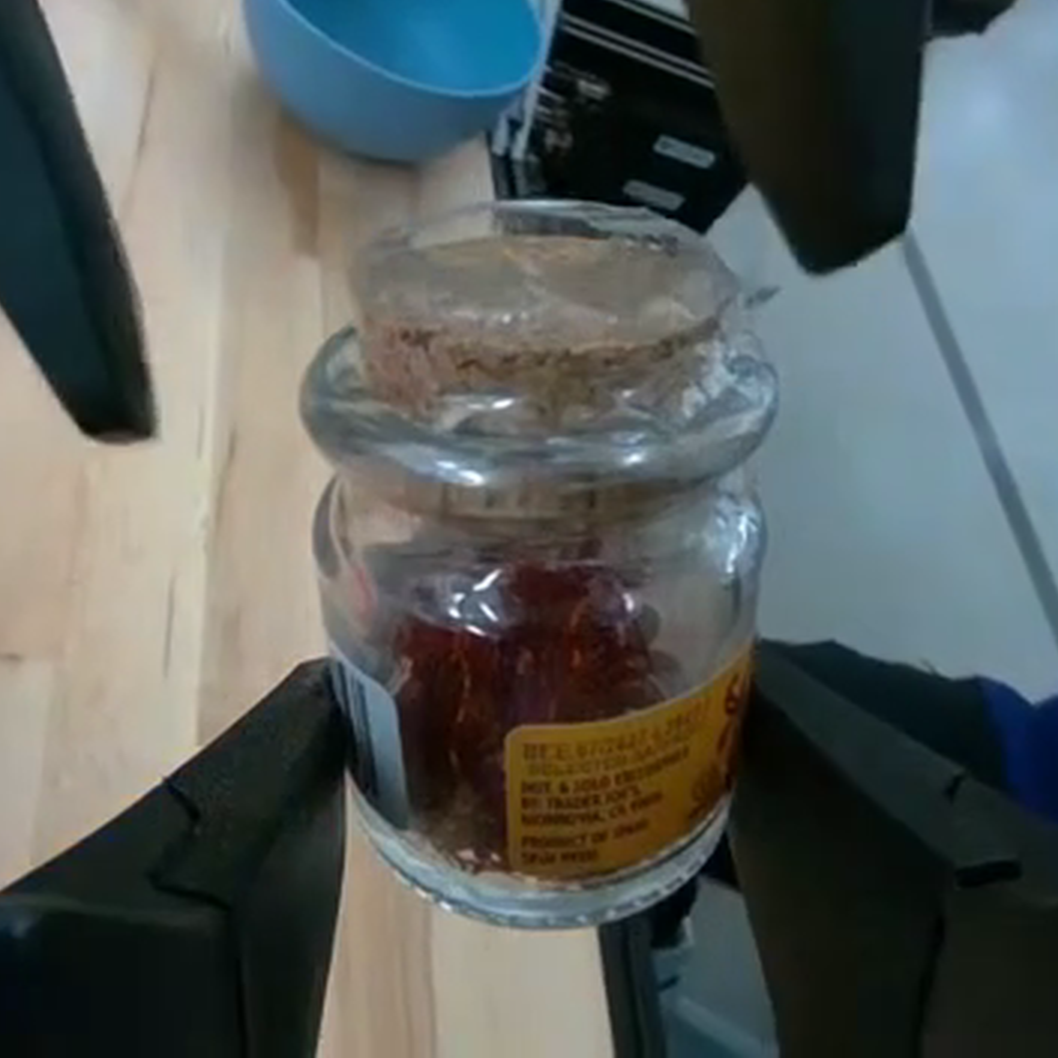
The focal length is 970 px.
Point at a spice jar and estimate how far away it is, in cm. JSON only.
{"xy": [534, 403], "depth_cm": 6.8}
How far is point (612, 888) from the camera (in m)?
0.087
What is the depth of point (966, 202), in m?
2.758
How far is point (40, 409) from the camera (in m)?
0.351
